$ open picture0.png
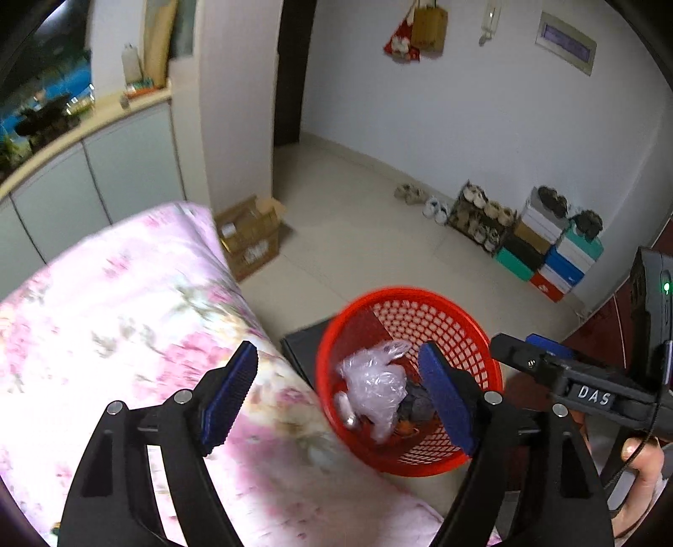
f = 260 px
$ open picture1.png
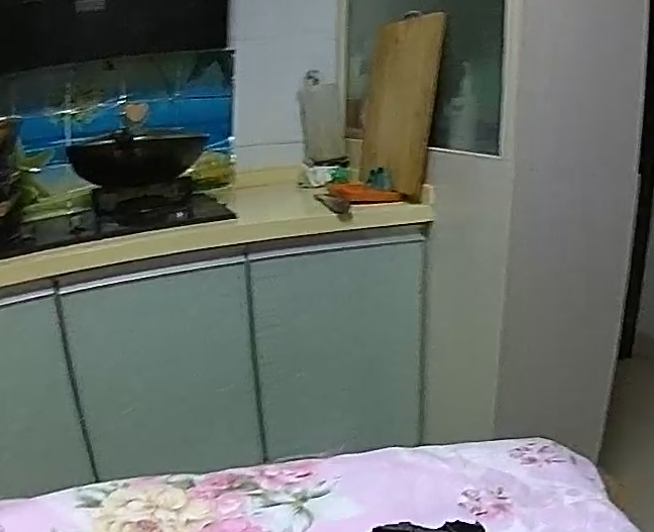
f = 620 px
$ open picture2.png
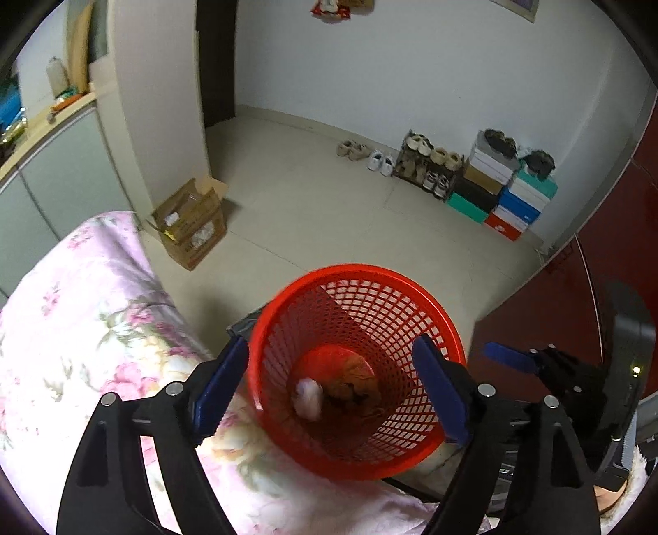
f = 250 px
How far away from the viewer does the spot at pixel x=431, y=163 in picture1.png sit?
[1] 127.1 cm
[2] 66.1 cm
1
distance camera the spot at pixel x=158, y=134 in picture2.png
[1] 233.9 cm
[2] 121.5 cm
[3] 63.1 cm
3
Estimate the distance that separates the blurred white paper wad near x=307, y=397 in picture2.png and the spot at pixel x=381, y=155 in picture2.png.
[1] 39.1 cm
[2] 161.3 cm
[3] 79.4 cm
2
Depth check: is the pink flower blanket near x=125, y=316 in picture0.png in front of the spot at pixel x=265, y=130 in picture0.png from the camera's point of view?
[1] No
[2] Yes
2
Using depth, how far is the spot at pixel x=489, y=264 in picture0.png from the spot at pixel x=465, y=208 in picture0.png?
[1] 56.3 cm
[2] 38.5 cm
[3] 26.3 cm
2
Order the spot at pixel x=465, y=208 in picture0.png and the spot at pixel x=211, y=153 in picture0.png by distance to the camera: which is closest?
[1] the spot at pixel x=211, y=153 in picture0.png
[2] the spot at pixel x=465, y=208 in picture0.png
1
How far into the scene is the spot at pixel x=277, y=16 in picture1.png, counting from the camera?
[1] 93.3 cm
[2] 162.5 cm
2
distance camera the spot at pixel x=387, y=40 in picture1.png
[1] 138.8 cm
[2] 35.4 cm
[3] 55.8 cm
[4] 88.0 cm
1
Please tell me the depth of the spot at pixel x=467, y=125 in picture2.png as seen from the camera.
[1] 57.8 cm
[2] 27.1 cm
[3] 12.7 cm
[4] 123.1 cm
4
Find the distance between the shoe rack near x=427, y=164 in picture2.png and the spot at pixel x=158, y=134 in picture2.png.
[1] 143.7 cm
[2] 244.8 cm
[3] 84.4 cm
1
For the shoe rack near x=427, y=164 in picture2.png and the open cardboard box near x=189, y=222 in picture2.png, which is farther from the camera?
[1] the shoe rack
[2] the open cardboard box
1
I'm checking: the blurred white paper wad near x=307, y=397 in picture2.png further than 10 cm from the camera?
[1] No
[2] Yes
2
